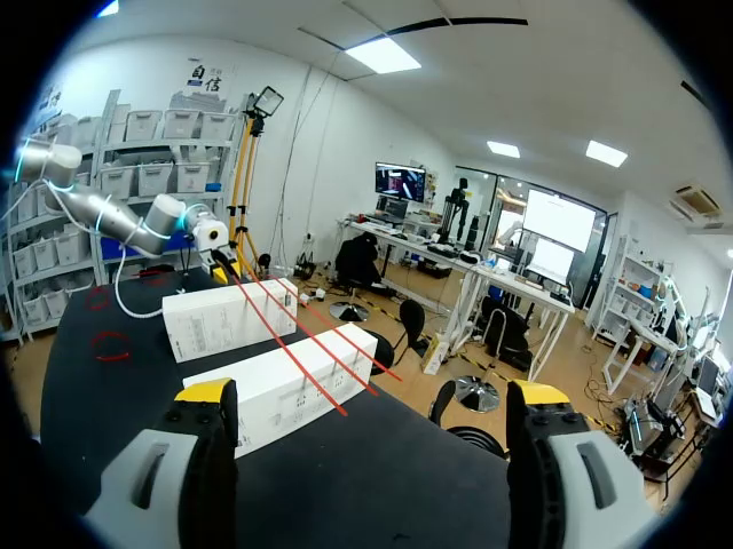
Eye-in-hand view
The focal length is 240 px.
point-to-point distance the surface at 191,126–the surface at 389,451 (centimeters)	223
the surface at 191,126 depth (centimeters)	119
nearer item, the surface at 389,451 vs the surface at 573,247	surface at 389,451
